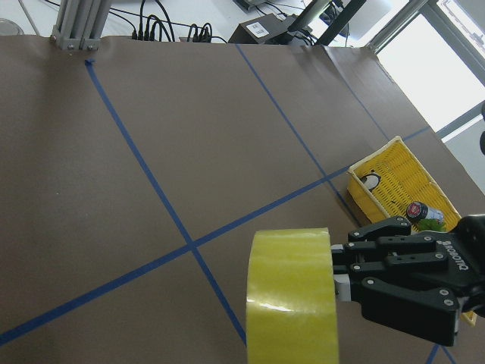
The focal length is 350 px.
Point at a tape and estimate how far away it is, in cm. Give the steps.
Position in the image: (276, 320)
Edges: (246, 299), (334, 295)
Span in pixels = sqrt((334 - 246)^2 + (299 - 295)^2) = 88 px
True span: about 5.3 cm
Depth = focal length * true span / span in pixels = 350 * 5.3 / 88 = 21.1 cm
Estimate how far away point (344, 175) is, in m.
0.833
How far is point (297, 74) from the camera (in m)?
0.964
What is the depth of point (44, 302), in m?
0.373
